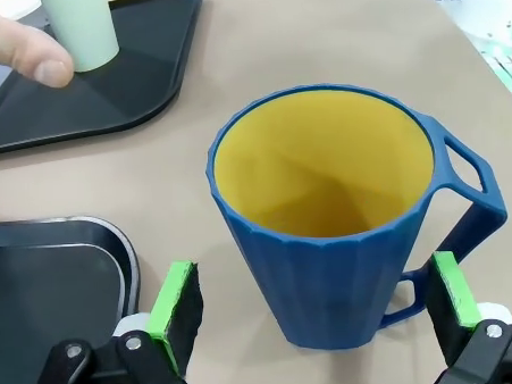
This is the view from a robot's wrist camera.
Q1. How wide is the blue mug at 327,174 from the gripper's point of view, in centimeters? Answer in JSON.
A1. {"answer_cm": 8.8}

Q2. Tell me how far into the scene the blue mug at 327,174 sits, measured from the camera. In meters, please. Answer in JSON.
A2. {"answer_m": 0.186}

